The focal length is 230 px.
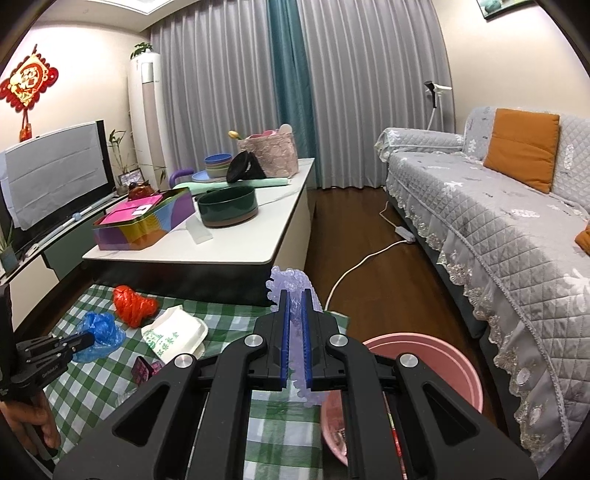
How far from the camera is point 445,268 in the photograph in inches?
25.28

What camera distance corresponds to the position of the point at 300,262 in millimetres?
657

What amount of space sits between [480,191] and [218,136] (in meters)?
2.20

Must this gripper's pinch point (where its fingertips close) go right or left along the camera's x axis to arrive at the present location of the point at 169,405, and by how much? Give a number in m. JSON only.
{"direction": "left", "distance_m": 0.034}

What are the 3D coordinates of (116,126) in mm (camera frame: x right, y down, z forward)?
(-1628, -1061, 1374)

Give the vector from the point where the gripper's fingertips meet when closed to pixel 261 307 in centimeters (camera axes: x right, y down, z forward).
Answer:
(-6.0, 7.9, 26.1)

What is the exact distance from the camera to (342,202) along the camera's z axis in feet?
5.92

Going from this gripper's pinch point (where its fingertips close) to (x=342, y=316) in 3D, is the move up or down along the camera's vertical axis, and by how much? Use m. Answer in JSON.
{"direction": "down", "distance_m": 0.096}

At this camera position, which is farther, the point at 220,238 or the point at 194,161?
the point at 194,161

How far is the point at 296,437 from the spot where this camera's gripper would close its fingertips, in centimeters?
19.1

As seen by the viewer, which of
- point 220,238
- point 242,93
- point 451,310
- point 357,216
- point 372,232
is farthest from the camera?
point 242,93

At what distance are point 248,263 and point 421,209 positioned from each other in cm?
88.3

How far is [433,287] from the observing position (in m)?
0.79

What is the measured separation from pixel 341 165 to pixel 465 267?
1.72 m

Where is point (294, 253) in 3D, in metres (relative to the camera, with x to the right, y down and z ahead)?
(-0.001, 0.026, 0.554)

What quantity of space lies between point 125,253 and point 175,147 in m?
2.12

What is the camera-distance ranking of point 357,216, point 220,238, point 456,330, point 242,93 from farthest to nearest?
point 242,93 → point 357,216 → point 456,330 → point 220,238

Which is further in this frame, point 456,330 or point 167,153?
point 167,153

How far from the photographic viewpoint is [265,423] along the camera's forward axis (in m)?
0.20

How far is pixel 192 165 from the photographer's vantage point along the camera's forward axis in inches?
84.93

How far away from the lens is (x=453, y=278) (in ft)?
1.93

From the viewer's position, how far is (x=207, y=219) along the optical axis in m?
0.48

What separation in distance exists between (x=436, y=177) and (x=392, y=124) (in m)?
1.36

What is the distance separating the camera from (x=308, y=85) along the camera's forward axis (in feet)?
5.61

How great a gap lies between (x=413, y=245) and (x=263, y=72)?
1932 millimetres

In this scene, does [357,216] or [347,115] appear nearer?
[357,216]

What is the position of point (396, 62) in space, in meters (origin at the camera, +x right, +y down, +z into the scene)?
(0.953, -1.677, 1.451)
